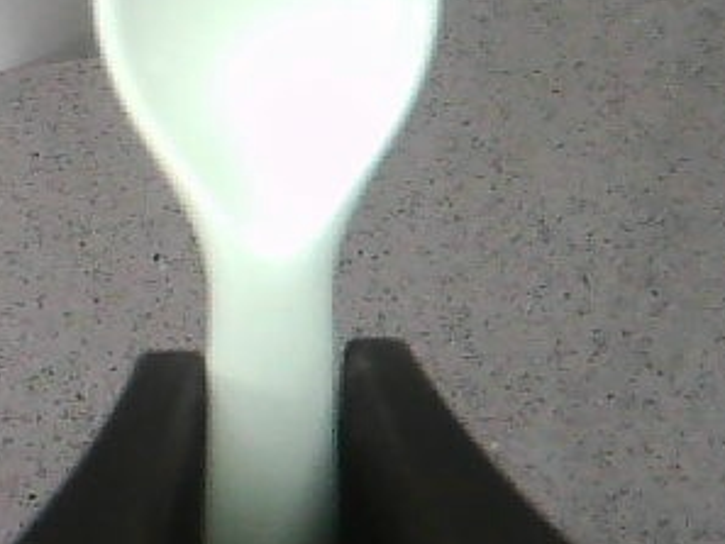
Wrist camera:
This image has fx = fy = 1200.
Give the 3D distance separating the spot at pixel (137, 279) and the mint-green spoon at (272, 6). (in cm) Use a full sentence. The mint-green spoon at (272, 6) lies at a distance from the spot at pixel (137, 279) of about 43 centimeters.
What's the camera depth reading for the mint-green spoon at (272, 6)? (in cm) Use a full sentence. The mint-green spoon at (272, 6) is at a depth of 13 centimeters.
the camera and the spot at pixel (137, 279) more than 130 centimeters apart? No
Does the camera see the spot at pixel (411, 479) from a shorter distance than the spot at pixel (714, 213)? Yes
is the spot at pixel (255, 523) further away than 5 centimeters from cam Yes
